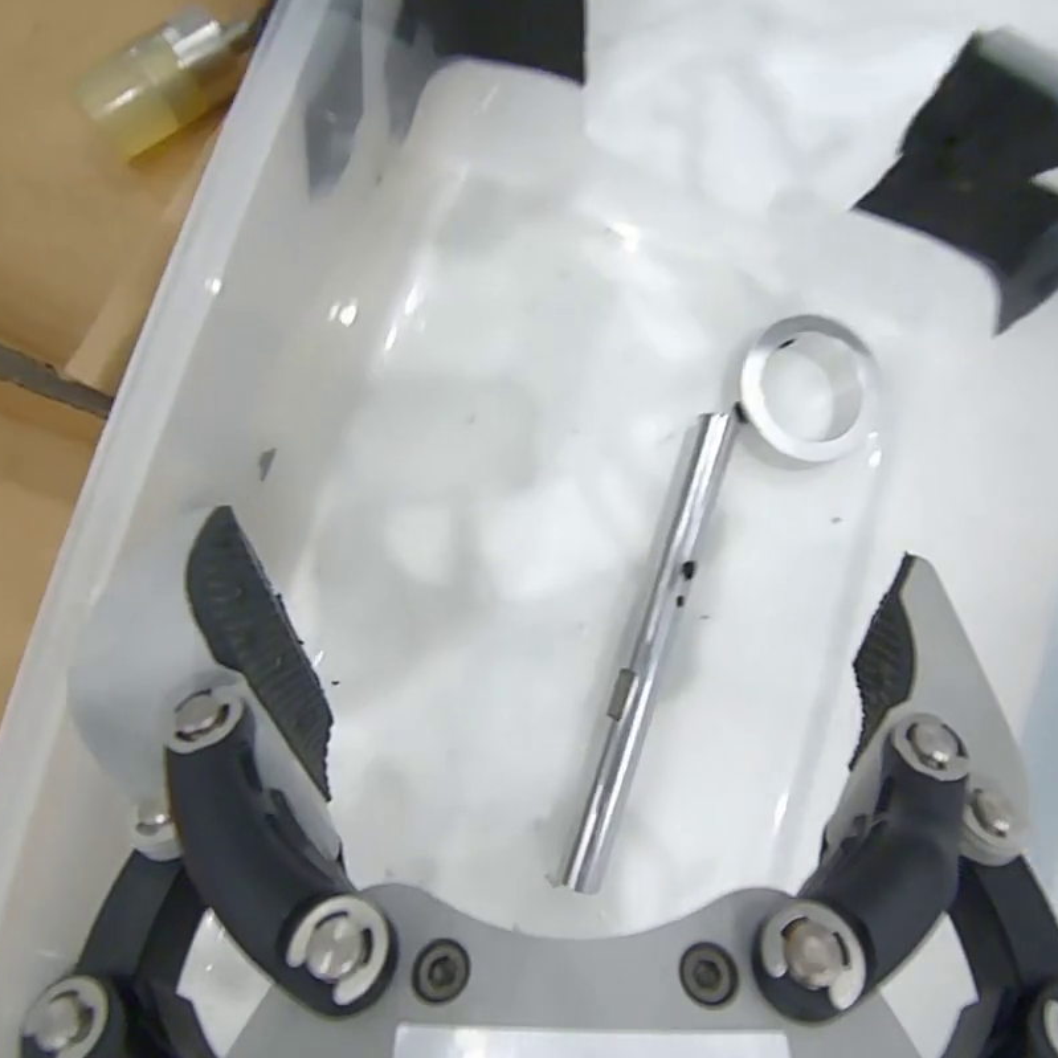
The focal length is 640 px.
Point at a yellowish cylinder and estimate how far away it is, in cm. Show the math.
Position in the image: (146, 84)
Opposite edges: (95, 128), (253, 25)
Size in pixels = √((253 − 95)² + (128 − 25)²) = 189 px
Actual size ≈ 5.5 cm
Depth = focal length × actual size ÷ size in pixels = 640 × 5.5 ÷ 189 = 18.6 cm
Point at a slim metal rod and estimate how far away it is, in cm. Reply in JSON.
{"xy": [649, 640], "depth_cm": 20.2}
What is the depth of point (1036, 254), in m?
0.170
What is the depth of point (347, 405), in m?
0.192
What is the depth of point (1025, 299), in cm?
18.1
